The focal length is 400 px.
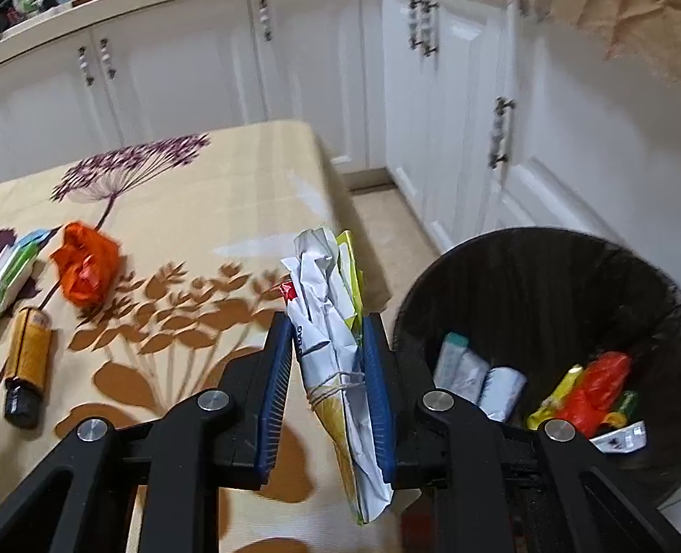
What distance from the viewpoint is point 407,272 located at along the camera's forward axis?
107.0 cm

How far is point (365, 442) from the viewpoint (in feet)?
0.34

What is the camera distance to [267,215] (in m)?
0.26

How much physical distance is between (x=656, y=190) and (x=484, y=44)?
14.77 inches

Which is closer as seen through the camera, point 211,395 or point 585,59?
point 211,395

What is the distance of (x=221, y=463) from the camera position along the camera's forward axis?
69 millimetres

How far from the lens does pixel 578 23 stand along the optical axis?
0.882 feet

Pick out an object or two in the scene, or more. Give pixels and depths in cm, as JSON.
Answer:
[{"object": "black bin", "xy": [519, 237], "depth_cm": 34.3}, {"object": "brown bottle", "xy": [29, 359], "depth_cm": 16.4}]

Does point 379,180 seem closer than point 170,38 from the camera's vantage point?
No

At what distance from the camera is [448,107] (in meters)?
0.73

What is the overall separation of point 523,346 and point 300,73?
37.36 inches

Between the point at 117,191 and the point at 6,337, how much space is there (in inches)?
6.45

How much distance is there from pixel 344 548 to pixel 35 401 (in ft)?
0.55

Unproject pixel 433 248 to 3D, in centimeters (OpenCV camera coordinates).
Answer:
(26.4, -7.7, 111.7)

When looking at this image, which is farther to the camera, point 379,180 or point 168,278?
point 379,180

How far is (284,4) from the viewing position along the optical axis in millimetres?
852

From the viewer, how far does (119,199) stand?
297 millimetres

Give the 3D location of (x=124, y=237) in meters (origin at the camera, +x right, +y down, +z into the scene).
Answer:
(-0.158, -0.025, 0.261)
